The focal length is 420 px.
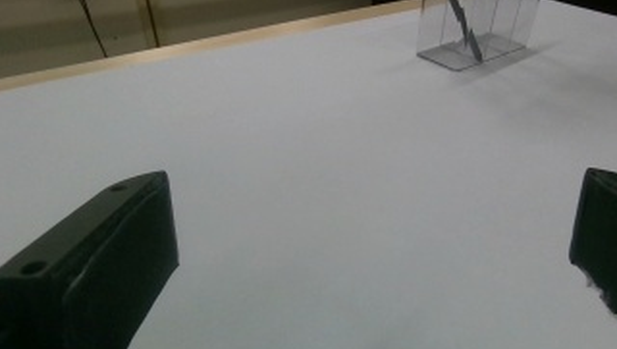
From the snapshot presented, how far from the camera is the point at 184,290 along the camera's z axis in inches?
7.86

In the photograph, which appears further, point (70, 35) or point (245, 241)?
point (70, 35)

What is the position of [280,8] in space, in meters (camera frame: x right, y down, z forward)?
(-0.105, -0.634, 1.576)

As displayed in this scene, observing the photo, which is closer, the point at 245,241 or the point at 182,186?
the point at 245,241

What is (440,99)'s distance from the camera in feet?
1.139

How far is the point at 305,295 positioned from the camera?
0.196m

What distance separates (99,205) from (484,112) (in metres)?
0.314

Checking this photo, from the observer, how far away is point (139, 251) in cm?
7.9

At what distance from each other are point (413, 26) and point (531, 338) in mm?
414

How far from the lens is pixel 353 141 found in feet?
0.975

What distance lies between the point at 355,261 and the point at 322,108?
15.9 cm

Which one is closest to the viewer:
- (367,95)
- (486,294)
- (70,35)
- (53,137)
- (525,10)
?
(486,294)

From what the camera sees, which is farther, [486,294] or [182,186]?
[182,186]

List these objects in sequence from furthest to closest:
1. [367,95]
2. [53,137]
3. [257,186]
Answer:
[367,95], [53,137], [257,186]

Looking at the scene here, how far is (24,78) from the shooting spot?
44.6 centimetres

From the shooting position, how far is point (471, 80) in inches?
14.80

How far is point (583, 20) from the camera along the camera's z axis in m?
0.519

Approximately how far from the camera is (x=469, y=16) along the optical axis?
0.367 meters

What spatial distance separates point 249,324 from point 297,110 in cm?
19.0

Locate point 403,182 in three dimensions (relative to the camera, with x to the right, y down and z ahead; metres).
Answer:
(0.060, 0.005, 0.261)

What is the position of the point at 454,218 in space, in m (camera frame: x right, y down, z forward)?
(0.083, 0.025, 0.234)

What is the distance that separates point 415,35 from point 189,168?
32.6 cm

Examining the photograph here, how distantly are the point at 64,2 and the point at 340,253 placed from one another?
1.378 m
